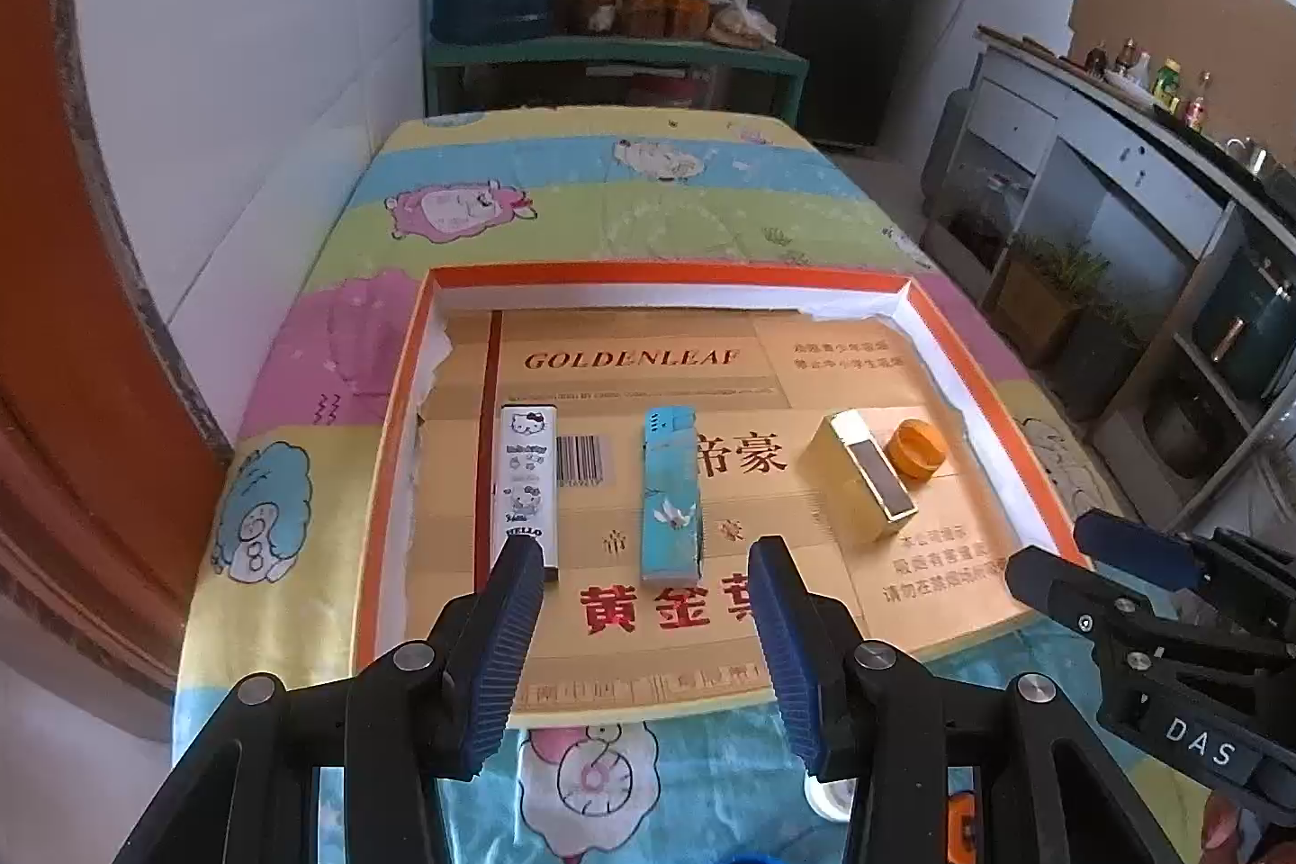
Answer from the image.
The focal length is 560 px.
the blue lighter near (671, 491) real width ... 2.3 cm
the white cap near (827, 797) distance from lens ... 14.4 cm
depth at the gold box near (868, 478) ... 22.9 cm
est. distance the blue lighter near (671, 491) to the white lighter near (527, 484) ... 5.7 cm
